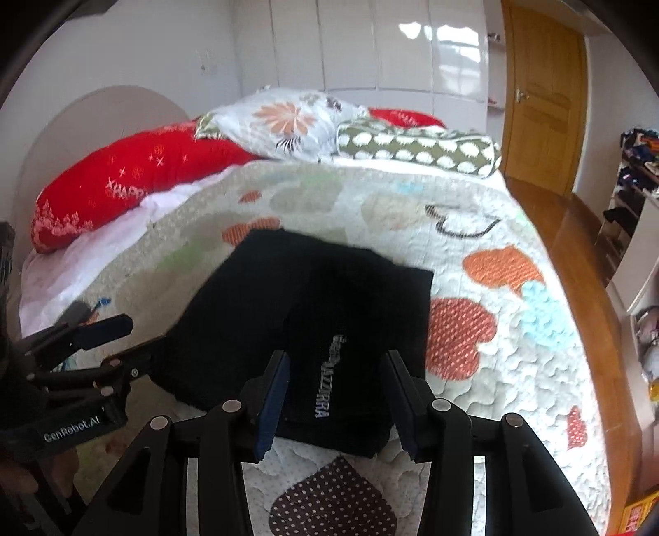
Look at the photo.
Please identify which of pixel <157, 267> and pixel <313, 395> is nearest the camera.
pixel <313, 395>
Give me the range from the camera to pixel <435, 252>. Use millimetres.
281 mm
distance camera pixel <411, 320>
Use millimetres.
171 mm
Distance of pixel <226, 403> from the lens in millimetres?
75 mm
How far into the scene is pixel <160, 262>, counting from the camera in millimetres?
335 mm
